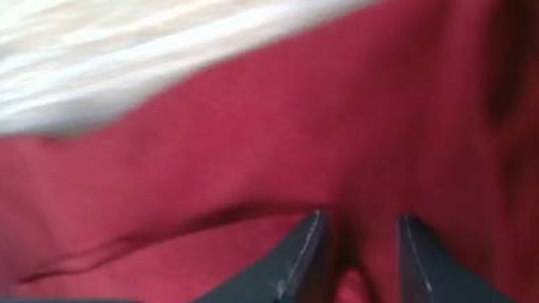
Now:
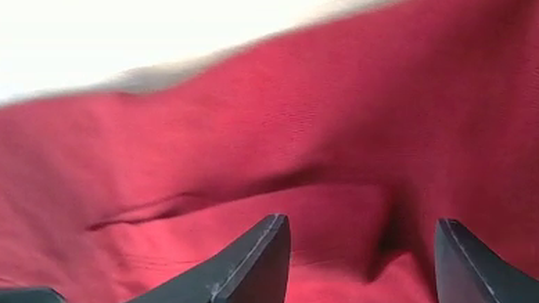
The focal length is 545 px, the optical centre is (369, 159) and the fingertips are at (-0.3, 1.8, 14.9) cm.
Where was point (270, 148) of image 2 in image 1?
[210, 181]
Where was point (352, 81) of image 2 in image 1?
[283, 103]
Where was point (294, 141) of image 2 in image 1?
[233, 172]
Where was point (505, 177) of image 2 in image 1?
[436, 190]
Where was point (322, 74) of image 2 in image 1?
[253, 98]
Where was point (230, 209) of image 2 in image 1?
[174, 247]
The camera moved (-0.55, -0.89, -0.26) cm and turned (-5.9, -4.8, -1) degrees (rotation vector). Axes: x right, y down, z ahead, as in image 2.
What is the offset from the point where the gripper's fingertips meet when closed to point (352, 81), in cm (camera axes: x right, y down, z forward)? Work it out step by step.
Match in image 1: (283, 103)
Lens distortion: small
Corrected for the turn = (283, 103) rotated by (5.9, 4.8, 1) degrees = (330, 45)
Parallax in y = 45 − 81 = -36 px
Pixels from centre = 45 − 159 = -114 px
Depth = (focal length × move down − pixels from centre × move ahead) ÷ parallax = (545 × (-0.89) − (-114) × (-0.26)) ÷ (-36) = (-485.05 − 29.64) ÷ (-36) = -514.69 ÷ (-36) = 14.3 cm
Right of the camera = (x − centre x) × depth ÷ focal length = (352 − 369) × 14.3 ÷ 545 = -0.4 cm
Down from the camera = (y − centre y) × depth ÷ focal length = (81 − 159) × 14.3 ÷ 545 = -2.0 cm
Offset = (right, down, depth) − fingertips = (-0.4, -2.0, 14.3) − (-0.3, 1.8, 14.9) = (-0.1, -3.8, -0.6) cm
Would closing now pinch that exact spot? no
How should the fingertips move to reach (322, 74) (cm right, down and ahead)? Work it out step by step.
Match in image 1: (253, 98)
Lens distortion: small
Corrected for the turn = (253, 98) rotated by (5.9, 4.8, 1) degrees = (300, 40)
Parallax in y = 40 − 74 = -34 px
Pixels from centre = 40 − 159 = -119 px
Depth = (focal length × move down − pixels from centre × move ahead) ÷ parallax = (545 × (-0.89) − (-119) × (-0.26)) ÷ (-34) = (-485.05 − 30.94) ÷ (-34) = -515.99 ÷ (-34) = 15.2 cm
Right of the camera = (x − centre x) × depth ÷ focal length = (322 − 369) × 15.2 ÷ 545 = -1.3 cm
Down from the camera = (y − centre y) × depth ÷ focal length = (74 − 159) × 15.2 ÷ 545 = -2.4 cm
Offset = (right, down, depth) − fingertips = (-1.3, -2.4, 15.2) − (-0.3, 1.8, 14.9) = (-1.0, -4.2, 0.3) cm
Would closing now pinch that exact spot? no
